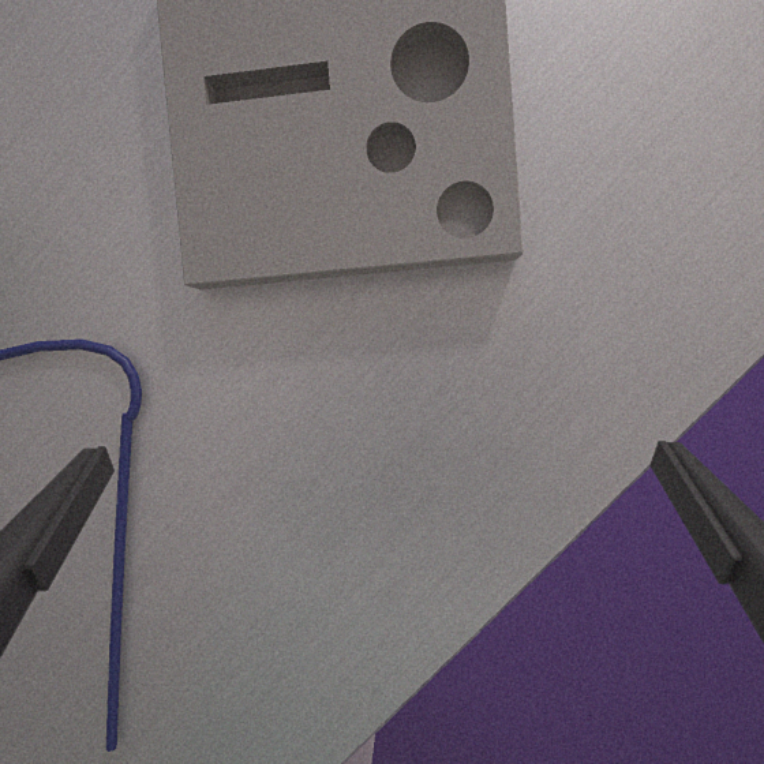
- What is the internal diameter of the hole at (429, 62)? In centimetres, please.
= 3.1
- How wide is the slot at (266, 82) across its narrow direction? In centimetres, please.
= 1.1
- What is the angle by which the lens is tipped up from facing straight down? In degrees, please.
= 5
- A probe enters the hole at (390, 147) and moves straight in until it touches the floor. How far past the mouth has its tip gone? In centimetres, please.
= 1.3
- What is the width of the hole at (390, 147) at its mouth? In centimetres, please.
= 2.0
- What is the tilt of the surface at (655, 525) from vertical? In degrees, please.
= 90
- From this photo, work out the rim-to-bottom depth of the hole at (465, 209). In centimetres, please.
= 0.7
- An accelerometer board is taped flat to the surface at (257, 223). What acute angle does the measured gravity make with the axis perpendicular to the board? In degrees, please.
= 0
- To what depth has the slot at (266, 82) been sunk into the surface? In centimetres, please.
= 1.2
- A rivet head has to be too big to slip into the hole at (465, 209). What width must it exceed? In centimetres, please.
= 2.3
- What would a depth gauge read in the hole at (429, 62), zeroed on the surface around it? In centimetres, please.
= 1.3
